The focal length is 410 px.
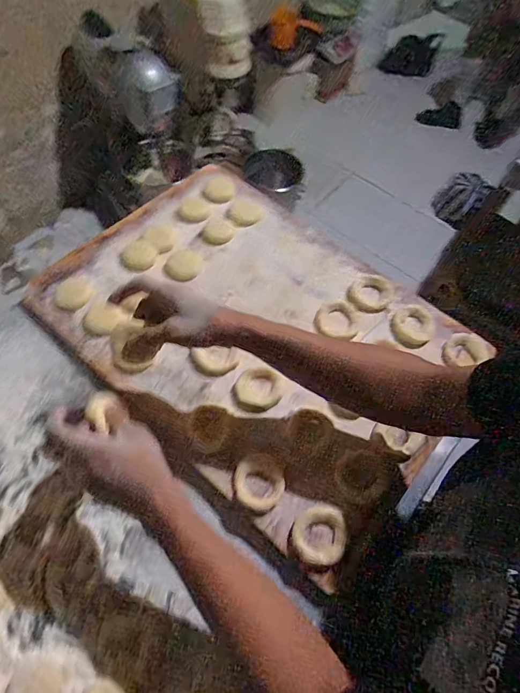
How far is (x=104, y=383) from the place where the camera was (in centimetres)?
58.0

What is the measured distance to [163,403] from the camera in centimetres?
55.9

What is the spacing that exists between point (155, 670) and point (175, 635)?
0.036 metres

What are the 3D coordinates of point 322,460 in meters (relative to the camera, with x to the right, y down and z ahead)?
(0.081, 0.148, 0.537)

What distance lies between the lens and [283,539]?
0.490m

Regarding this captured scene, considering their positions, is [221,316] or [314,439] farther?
[314,439]

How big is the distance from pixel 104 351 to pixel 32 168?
53.43 inches

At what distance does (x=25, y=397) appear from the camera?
22.50 inches

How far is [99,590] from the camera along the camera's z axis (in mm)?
475

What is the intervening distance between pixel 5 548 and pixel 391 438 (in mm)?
492

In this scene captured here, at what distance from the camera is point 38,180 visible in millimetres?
1606

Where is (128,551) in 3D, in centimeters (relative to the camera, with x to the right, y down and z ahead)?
(-15.8, 24.6, 49.6)

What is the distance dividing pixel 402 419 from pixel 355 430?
10.4 centimetres

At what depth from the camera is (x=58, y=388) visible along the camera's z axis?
578 mm

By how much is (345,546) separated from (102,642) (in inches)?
11.34

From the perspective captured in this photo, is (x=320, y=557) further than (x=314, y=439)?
No

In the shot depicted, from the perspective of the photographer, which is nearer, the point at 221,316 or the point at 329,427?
the point at 221,316

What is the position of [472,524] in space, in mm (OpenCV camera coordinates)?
(228, 191, 443)

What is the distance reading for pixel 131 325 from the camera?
469mm

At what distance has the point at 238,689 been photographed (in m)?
0.433

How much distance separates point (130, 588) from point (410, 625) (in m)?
0.313
